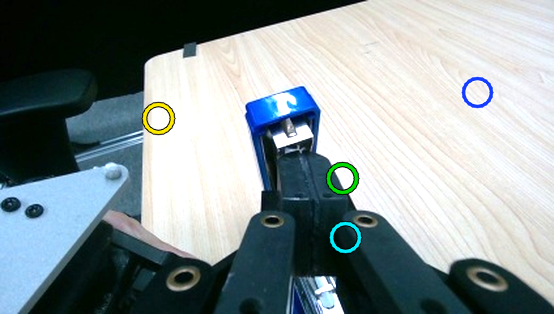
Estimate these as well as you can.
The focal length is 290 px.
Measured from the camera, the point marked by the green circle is 239 mm away.
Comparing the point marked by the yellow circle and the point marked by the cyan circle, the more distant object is the point marked by the yellow circle.
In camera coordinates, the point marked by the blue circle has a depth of 292 mm.
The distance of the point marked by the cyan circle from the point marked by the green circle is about 175 mm.
